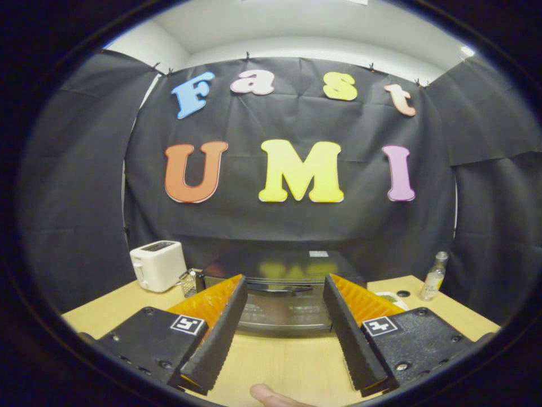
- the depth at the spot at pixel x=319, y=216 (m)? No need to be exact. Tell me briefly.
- Approximately 0.71 m.
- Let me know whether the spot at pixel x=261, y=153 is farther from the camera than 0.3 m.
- yes
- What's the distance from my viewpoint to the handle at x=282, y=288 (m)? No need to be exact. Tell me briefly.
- Looks like 0.29 m.
